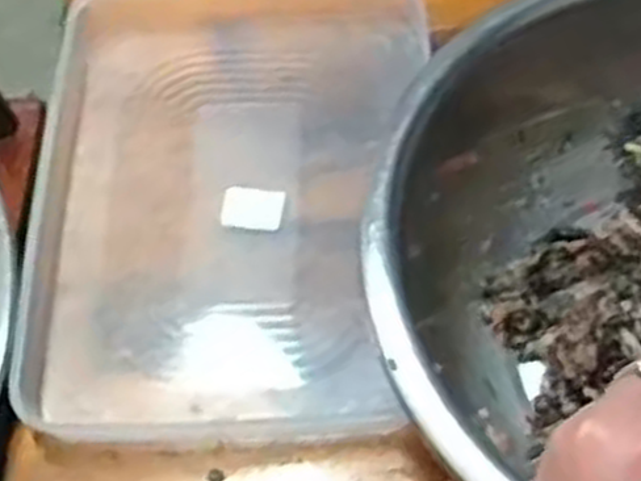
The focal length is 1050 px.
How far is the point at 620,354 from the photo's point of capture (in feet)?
1.888

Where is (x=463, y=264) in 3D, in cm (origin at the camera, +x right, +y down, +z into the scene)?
(8.8, 1.5, 64.2)

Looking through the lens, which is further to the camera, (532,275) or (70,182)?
(70,182)

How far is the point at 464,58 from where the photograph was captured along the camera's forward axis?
1.975ft

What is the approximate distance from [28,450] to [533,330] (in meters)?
0.311

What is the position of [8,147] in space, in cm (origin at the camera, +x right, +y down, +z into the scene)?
(-26.5, -7.8, 93.7)

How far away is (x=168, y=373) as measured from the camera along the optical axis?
65.0 centimetres

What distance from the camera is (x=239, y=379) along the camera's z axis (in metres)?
0.644

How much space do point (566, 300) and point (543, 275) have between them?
0.069 feet

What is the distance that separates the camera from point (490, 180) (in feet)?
2.149

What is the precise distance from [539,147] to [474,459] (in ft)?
0.883

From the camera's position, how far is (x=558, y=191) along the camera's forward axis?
0.692 m

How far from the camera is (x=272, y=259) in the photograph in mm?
685

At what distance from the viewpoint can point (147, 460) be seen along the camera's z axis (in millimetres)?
622

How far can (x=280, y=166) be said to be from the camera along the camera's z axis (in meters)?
0.726

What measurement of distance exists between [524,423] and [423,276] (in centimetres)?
10.6

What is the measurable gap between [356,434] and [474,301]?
11.0 cm

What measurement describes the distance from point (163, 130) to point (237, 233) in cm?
9.6

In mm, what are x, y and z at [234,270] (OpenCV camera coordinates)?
(-54, 20, 685)
